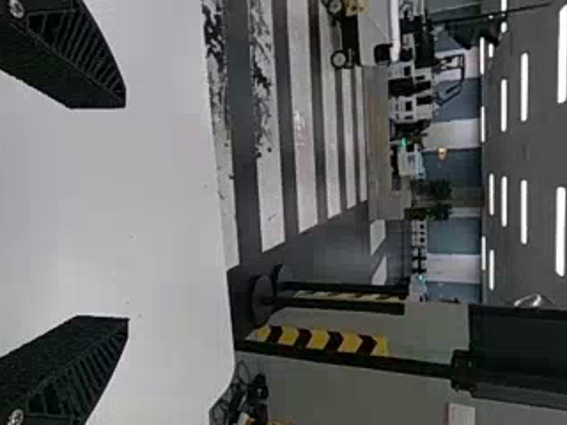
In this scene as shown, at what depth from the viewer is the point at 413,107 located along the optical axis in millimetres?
8708

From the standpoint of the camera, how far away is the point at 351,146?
5.238m

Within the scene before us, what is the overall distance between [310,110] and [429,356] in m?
2.309

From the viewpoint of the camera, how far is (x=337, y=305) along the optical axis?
2225mm

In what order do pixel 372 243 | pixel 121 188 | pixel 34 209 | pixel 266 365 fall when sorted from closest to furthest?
1. pixel 34 209
2. pixel 121 188
3. pixel 266 365
4. pixel 372 243

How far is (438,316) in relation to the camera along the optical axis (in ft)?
8.496

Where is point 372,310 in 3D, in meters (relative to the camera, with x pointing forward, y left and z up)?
(2.168, -0.498, -0.550)

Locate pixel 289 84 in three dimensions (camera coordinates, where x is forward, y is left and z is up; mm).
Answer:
(3070, -48, 1027)

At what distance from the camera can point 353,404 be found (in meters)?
2.263

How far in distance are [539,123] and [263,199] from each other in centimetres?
602.9

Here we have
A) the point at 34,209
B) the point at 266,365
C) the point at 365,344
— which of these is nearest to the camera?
the point at 34,209

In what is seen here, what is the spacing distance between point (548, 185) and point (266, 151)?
17.662 feet

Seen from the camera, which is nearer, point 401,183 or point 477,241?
point 401,183

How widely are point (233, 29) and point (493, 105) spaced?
36.198 ft

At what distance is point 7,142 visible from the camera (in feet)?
0.985

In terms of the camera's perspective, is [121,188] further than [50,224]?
Yes

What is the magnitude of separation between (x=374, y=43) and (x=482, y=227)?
38.166 ft

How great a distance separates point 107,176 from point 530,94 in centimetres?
824.4

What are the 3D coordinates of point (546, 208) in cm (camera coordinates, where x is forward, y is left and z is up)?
(618.1, -415.2, 7.1)

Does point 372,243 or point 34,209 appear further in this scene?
point 372,243

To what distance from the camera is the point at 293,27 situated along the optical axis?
317.7 centimetres

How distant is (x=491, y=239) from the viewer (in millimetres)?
11815

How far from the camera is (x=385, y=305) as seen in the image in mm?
2140
